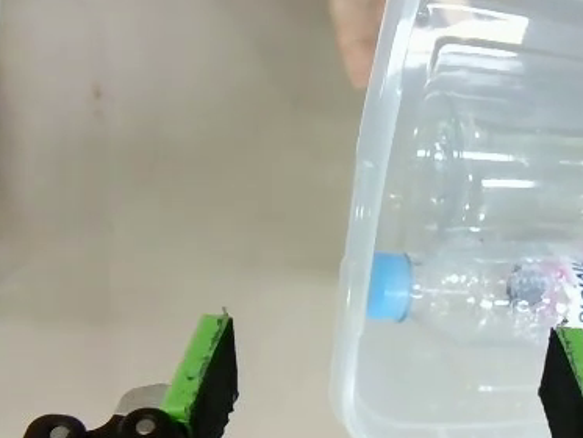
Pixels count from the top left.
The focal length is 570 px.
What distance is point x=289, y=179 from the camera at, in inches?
14.7in

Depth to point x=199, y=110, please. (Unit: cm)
35.4cm

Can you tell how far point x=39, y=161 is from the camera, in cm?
34.9cm

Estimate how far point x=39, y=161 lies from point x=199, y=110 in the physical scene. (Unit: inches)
4.4in

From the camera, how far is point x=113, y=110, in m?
0.346m

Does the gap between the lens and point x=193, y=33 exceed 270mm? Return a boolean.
true

